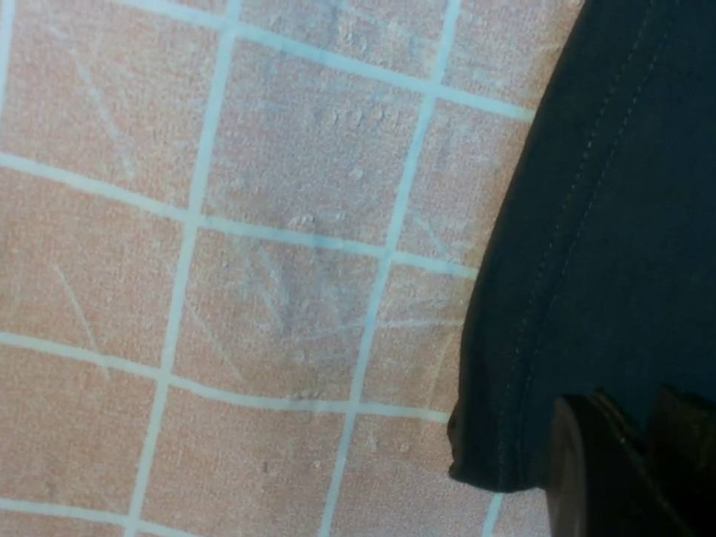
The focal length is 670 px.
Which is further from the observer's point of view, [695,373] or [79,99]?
[695,373]

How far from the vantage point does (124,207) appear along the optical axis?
153 mm

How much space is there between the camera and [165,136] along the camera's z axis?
0.492 ft

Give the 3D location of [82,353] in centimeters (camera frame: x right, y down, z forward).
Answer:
(-6.4, 2.0, 15.9)

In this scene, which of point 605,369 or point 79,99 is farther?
point 605,369

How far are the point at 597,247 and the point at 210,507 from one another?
11.8 cm

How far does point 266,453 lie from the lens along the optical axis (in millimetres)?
171

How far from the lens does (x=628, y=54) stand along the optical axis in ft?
0.526

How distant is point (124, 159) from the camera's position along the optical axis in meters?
0.150

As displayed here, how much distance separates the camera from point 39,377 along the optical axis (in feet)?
0.525

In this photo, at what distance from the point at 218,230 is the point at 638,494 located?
10.5cm

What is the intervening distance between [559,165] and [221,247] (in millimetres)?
84

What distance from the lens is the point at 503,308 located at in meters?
0.171

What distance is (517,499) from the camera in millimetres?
190

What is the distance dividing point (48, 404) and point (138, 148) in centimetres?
6.5

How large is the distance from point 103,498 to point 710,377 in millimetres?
161

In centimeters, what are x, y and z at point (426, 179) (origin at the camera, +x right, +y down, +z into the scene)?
(1.7, -2.2, 16.5)

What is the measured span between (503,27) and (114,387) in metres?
0.125

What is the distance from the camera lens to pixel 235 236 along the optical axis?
0.157 meters

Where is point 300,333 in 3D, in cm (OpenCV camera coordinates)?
(-1.4, 1.6, 16.6)
